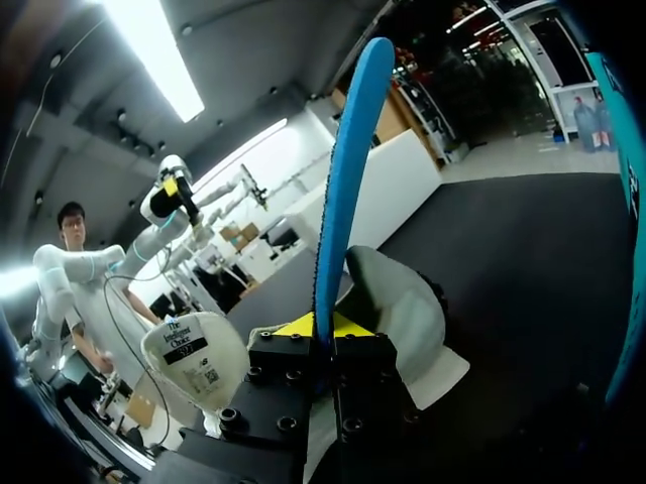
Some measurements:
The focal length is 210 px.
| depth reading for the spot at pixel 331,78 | 12 ft |
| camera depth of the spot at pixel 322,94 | 14 ft |
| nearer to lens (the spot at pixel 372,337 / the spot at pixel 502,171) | The spot at pixel 372,337 |
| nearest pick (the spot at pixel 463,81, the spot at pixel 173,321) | The spot at pixel 173,321 |
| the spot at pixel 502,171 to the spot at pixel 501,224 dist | 7 ft |
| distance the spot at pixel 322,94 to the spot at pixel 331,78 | 2 ft |
